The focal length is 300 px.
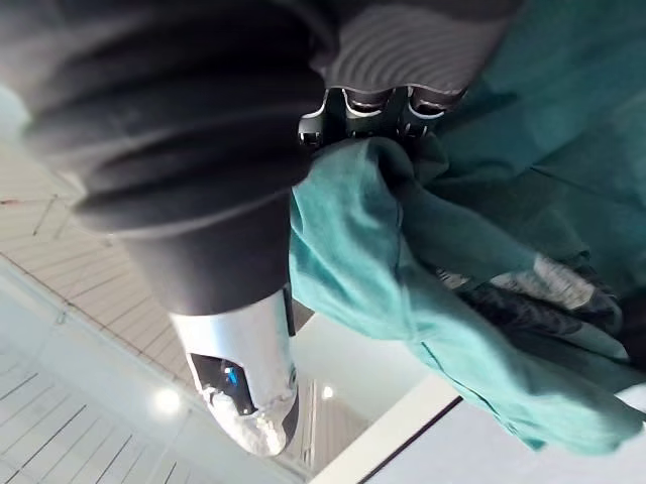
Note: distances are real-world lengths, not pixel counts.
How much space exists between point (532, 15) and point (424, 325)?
138 millimetres

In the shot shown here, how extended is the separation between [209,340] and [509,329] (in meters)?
0.142

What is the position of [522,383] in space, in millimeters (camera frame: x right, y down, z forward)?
(86, 55, 124)

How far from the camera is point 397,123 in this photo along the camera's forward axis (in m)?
0.103

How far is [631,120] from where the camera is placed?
0.498 ft

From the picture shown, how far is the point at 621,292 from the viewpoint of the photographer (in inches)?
6.94

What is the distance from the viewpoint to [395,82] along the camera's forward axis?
0.078m

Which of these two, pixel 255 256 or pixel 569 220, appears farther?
pixel 569 220

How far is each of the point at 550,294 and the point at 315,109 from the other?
0.155 metres

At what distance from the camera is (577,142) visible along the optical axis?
0.511 feet

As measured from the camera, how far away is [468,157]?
0.478 feet

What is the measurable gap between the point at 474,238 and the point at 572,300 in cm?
7.3

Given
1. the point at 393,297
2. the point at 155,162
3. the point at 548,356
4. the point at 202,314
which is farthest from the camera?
the point at 548,356

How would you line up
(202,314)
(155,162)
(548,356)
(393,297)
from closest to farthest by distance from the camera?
(155,162) < (202,314) < (393,297) < (548,356)

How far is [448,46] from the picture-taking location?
6.3cm

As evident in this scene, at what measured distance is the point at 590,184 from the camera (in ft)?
0.529

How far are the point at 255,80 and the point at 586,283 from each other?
18.8 centimetres

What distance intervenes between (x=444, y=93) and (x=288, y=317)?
0.253ft

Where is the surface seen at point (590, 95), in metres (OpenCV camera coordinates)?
(0.137, -0.078, 0.146)

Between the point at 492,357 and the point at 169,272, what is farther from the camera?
the point at 492,357

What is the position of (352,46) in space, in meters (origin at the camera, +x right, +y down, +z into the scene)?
(0.008, -0.042, 0.061)

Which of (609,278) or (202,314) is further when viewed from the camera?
(609,278)

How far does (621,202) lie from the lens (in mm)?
162
